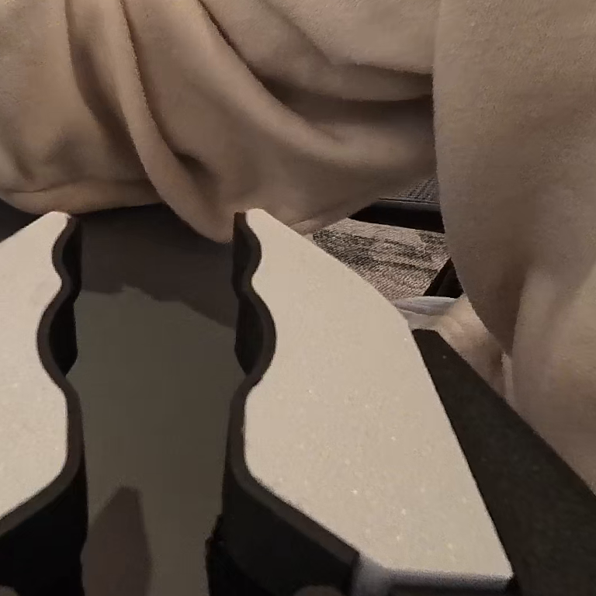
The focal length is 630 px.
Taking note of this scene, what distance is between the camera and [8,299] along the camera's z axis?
91 mm

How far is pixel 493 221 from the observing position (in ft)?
0.77

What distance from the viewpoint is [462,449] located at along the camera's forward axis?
81 mm

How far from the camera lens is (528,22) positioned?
18.9cm

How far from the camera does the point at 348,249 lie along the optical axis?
2.896 feet

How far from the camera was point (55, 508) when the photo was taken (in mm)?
66

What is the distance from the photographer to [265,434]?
0.257ft

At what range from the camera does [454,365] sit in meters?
0.09
